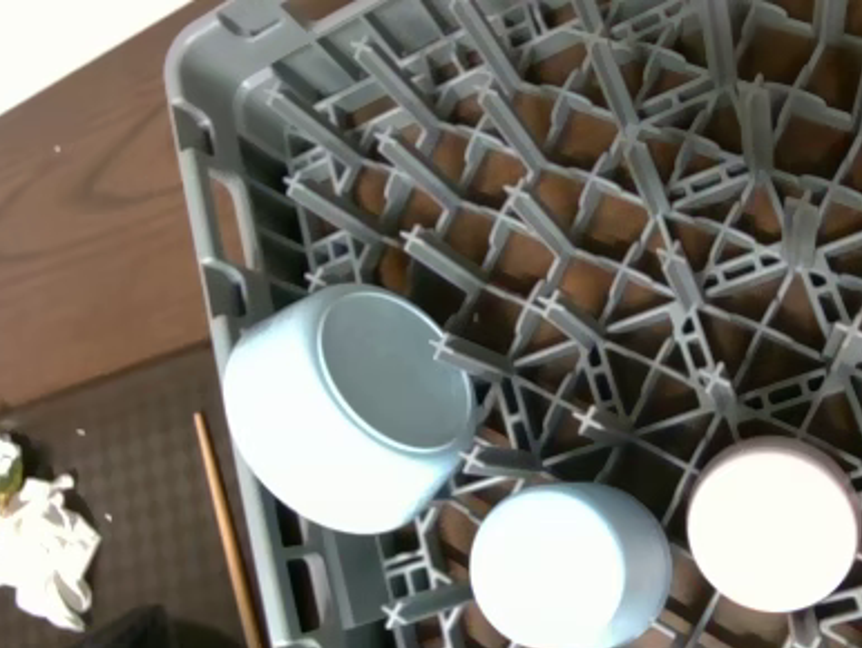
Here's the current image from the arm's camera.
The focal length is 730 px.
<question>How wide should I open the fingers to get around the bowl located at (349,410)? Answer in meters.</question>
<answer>0.101 meters or so.</answer>
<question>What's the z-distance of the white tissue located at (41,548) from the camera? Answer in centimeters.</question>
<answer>The camera is 47.3 centimeters from the white tissue located at (41,548).</answer>
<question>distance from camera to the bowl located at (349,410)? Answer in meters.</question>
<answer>Maybe 0.284 meters.</answer>
